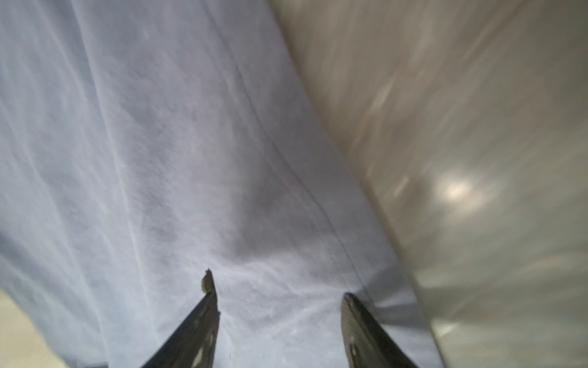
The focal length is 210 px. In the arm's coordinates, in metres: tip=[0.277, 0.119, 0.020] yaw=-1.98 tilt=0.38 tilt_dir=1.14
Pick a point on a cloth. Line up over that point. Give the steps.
Cloth: at (172, 167)
Spot straight below the gripper: (285, 288)
Gap right in the image ≈ -0.053 m
Gap up in the image ≈ 0.052 m
Image right, in the arm's axes = (cos(yaw), sin(yaw)) = (cos(-1.98), sin(-1.98)) = (-0.398, -0.917)
Image up, in the arm's axes = (-sin(yaw), cos(yaw)) = (0.917, -0.398)
Move = gap right × image right + gap up × image up = -0.053 × (-0.398, -0.917) + 0.052 × (0.917, -0.398) = (0.069, 0.028) m
Goal = tip + move = (0.277, 0.119) + (0.069, 0.028) = (0.346, 0.147) m
Distance to move = √(0.069² + 0.028²) = 0.074 m
Lined up before the move (within 0.02 m)? 0.074 ≥ 0.02, so no
